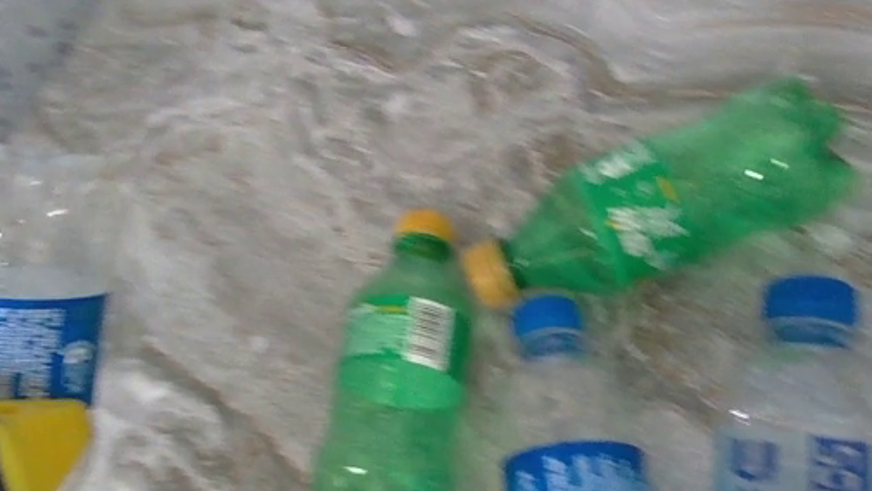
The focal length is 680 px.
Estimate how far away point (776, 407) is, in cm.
22.6
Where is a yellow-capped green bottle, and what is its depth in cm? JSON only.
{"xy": [384, 474], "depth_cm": 26.5}
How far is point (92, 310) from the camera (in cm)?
22.8
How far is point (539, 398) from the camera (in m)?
0.27
